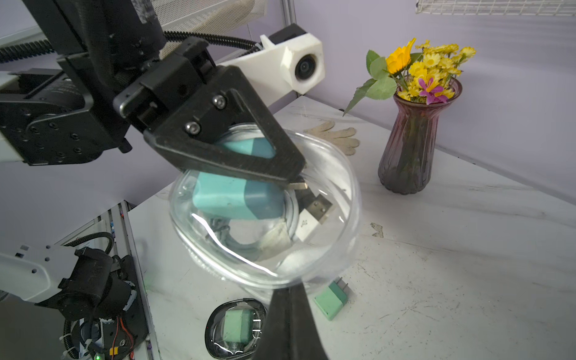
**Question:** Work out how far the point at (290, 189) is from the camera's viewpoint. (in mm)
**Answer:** 115 mm

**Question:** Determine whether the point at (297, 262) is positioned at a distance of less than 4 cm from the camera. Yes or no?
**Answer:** No

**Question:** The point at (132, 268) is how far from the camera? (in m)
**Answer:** 0.480 m

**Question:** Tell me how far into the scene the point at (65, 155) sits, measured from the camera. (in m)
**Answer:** 0.172 m

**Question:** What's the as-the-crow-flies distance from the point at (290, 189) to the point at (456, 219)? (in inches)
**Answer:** 17.4 in

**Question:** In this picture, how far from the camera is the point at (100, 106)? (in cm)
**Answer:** 16.5 cm

